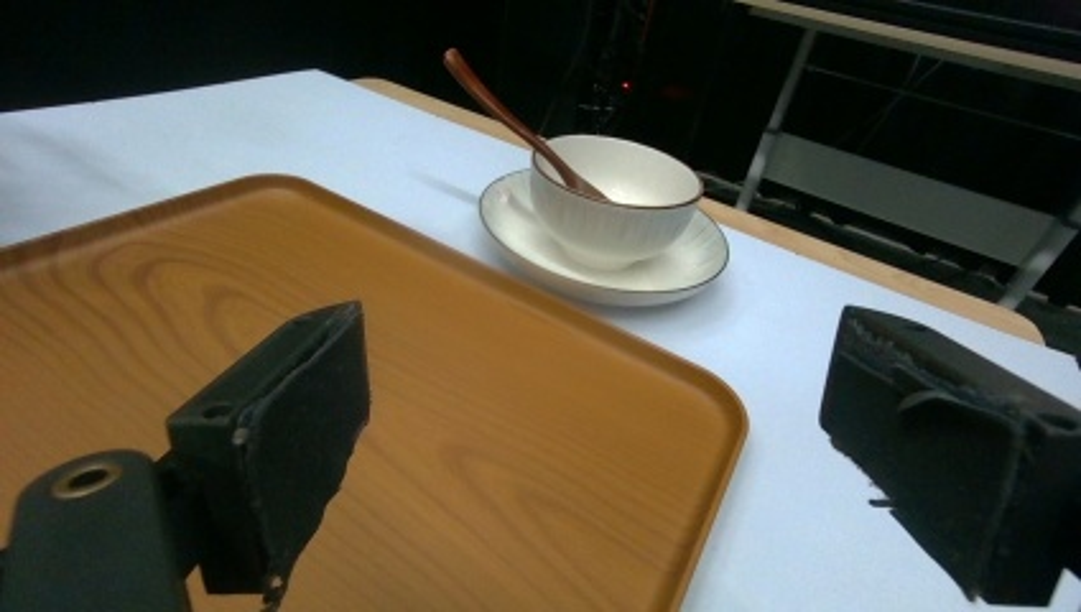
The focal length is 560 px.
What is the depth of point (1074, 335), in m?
1.701
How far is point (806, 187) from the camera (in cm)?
174.0
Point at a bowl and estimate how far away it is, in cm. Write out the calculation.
Location: (618, 233)
Opposite edges: (534, 202), (697, 202)
Apparent span = 697 - 534 = 163 px
True span ≈ 10.1 cm
Depth = focal length × true span / apparent span = 560 × 10.1 / 163 = 34.7 cm
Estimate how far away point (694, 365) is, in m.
0.303
